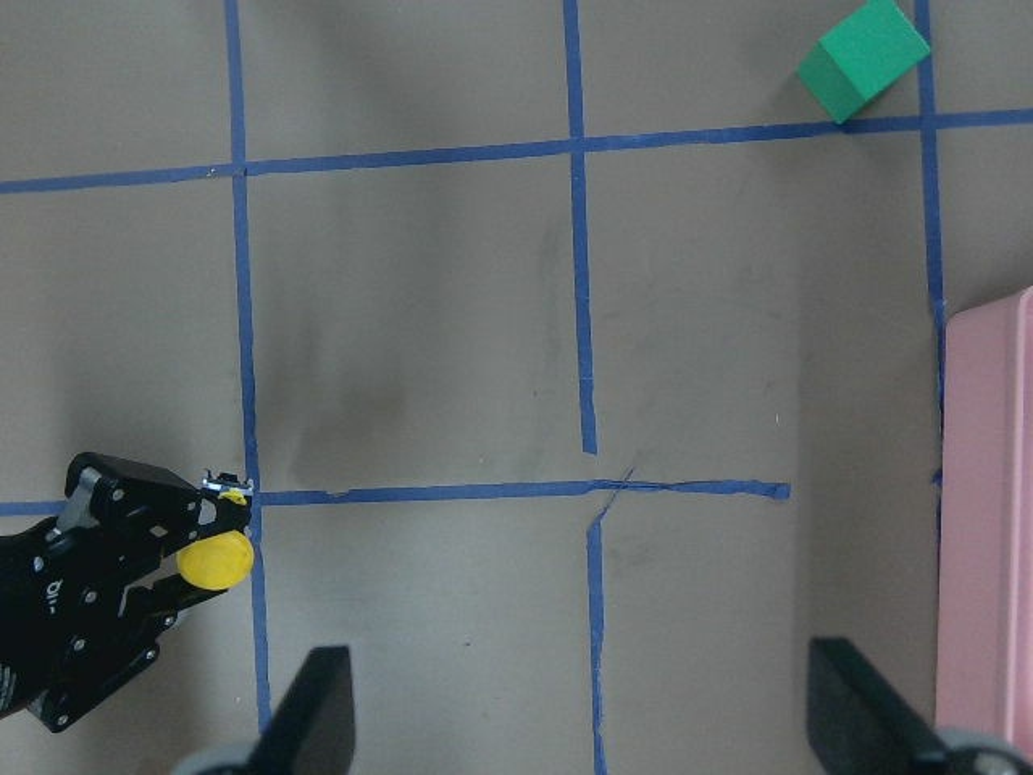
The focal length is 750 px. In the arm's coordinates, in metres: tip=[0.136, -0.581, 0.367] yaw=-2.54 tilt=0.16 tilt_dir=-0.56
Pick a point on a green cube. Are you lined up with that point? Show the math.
Green cube: at (874, 47)
Going straight down, the gripper lands at: (576, 494)
Offset right in the image ≈ 0.186 m
Offset up in the image ≈ 0.271 m
Image right, in the arm's axes = (cos(yaw), sin(yaw)) = (cos(-2.54), sin(-2.54)) = (-0.824, -0.566)
Image up, in the arm's axes = (-sin(yaw), cos(yaw)) = (0.566, -0.824)
Move = offset right × image right + offset up × image up = 0.186 × (-0.824, -0.566) + 0.271 × (0.566, -0.824) = (0.000, -0.329) m
New position = tip + move = (0.136, -0.581) + (0.000, -0.329) = (0.136, -0.910) m
Distance to move = √(0.000² + (-0.329)²) = 0.329 m
Lined up (within 0.02 m)? 0.329 ≥ 0.02, so no
